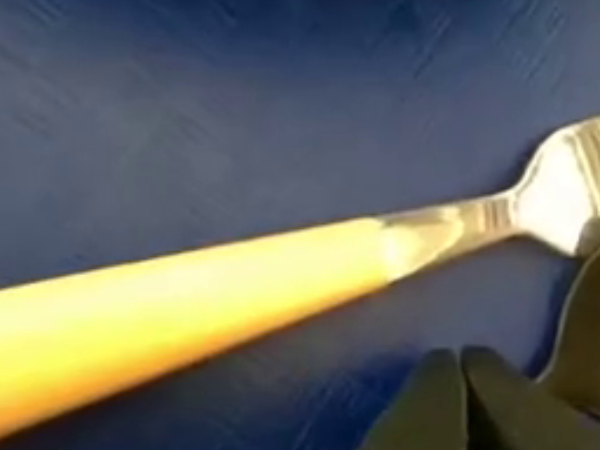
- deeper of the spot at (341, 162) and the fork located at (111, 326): spot at (341, 162)
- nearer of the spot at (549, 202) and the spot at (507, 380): spot at (507, 380)
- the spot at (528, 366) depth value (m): 0.116
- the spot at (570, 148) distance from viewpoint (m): 0.123
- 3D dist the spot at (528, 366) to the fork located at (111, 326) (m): 0.064
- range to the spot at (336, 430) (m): 0.106
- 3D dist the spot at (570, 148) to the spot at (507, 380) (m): 0.048
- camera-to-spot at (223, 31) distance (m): 0.110
